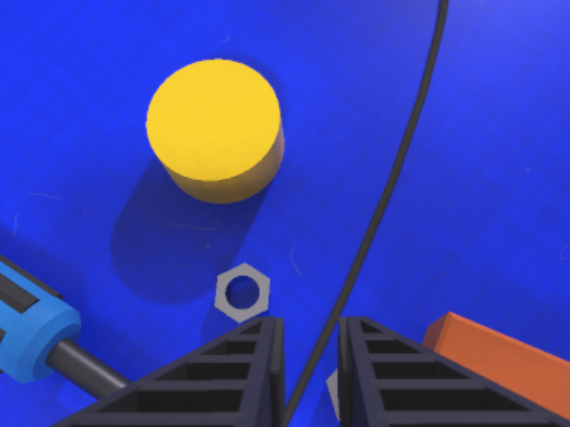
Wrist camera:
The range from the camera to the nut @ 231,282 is 182 mm.
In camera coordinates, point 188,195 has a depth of 198 mm.
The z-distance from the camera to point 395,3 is 217 mm.
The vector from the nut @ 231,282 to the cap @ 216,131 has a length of 47 mm.
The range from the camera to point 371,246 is 189 mm.
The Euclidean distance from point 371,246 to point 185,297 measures 61 mm.
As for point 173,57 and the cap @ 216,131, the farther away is point 173,57.
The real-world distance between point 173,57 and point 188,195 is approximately 53 mm.
